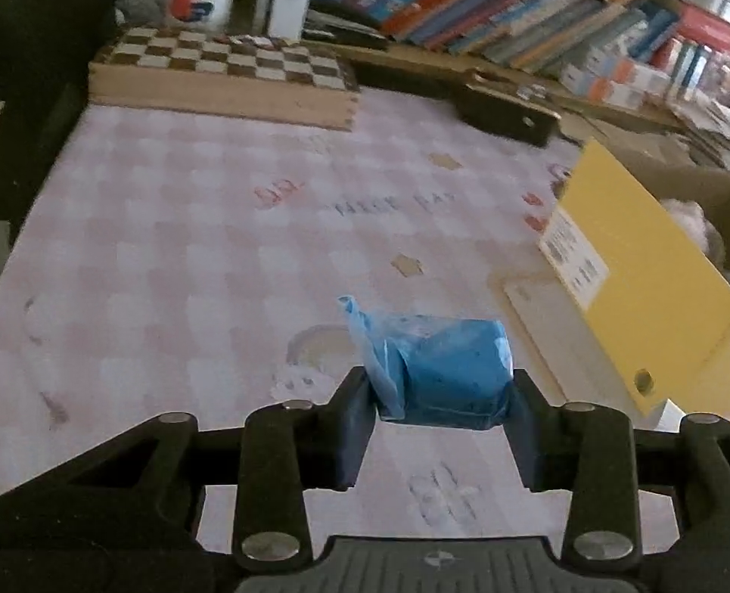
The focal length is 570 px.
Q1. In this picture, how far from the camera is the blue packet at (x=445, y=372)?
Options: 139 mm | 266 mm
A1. 139 mm

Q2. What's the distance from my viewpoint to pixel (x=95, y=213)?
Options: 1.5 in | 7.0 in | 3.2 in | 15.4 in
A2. 15.4 in

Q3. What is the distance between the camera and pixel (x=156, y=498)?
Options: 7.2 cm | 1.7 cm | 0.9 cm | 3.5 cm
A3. 7.2 cm

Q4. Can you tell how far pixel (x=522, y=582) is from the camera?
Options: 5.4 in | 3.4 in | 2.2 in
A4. 2.2 in

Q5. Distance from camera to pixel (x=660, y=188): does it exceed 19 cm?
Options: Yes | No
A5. Yes

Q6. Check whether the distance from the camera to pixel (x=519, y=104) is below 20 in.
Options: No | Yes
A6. No

